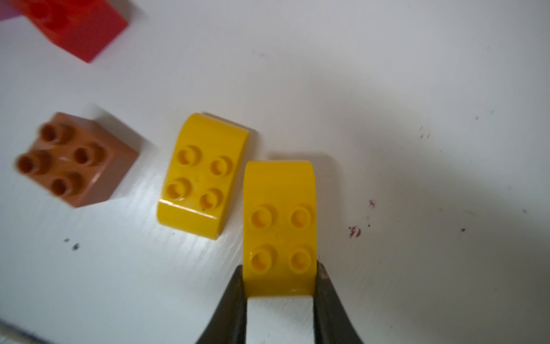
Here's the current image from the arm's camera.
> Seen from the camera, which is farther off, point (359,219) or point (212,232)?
point (359,219)
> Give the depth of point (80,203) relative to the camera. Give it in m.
0.091
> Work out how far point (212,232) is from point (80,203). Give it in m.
0.062
